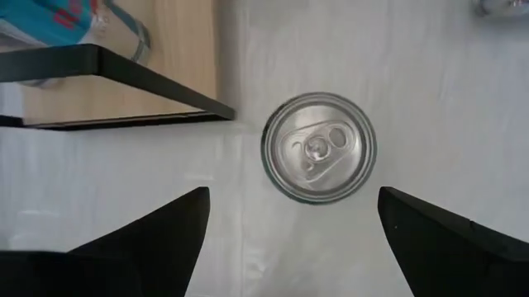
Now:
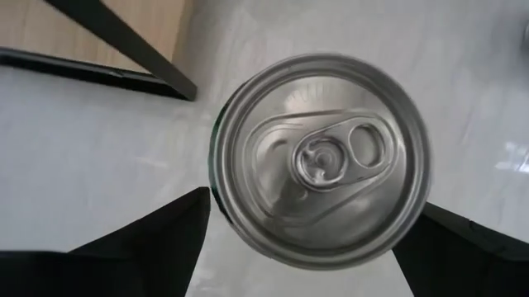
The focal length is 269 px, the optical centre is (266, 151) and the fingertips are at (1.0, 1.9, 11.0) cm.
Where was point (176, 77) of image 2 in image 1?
[221, 108]
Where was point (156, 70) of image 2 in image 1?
[211, 109]
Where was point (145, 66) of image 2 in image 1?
[202, 108]
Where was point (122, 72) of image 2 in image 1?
[186, 114]
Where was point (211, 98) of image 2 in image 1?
[245, 114]
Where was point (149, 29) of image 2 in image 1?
[197, 82]
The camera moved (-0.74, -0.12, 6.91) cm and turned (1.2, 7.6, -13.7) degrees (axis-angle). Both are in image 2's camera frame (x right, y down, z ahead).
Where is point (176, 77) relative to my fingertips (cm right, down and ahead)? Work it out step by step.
Match in image 1: (221, 108)
Lens distortion: small
With the camera's turn undone = (221, 108) rotated by (-1.2, -7.6, 13.7) degrees = (195, 99)
Shift in y = 99 - 77 = 22 px
Pixels from centre = 99 - 151 = -52 px
Depth = (focal length * move down - pixels from centre * move ahead) / shift = (269 * (-0.12) - (-52) * 6.91) / 22 = (-32.28 - (-359.32)) / 22 = 327.04 / 22 = 14.9 cm
Right of the camera = (x - centre x) * depth / focal length = (176 - 266) * 14.9 / 269 = -5.0 cm
Down from the camera = (y - centre y) * depth / focal length = (77 - 151) * 14.9 / 269 = -4.1 cm
From the fingertips = (right, down, depth) - fingertips = (-5.0, -4.1, 14.9) - (1.0, 1.9, 11.0) = (-6.0, -6.0, 3.9) cm
Between the fingers? no
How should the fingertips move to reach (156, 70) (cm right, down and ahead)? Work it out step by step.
Match in image 1: (211, 109)
Lens distortion: small
With the camera's turn undone = (211, 109) rotated by (-1.2, -7.6, 13.7) degrees = (185, 97)
Shift in x = 185 - 156 = 29 px
Pixels from centre = 185 - 266 = -81 px
Depth = (focal length * move right - pixels from centre * move ahead) / shift = (269 * (-0.74) - (-81) * 6.91) / 29 = (-199.06 - (-559.71)) / 29 = 360.65 / 29 = 12.4 cm
Right of the camera = (x - centre x) * depth / focal length = (156 - 266) * 12.4 / 269 = -5.1 cm
Down from the camera = (y - centre y) * depth / focal length = (70 - 151) * 12.4 / 269 = -3.7 cm
From the fingertips = (right, down, depth) - fingertips = (-5.1, -3.7, 12.4) - (1.0, 1.9, 11.0) = (-6.1, -5.6, 1.4) cm
Between the fingers? no
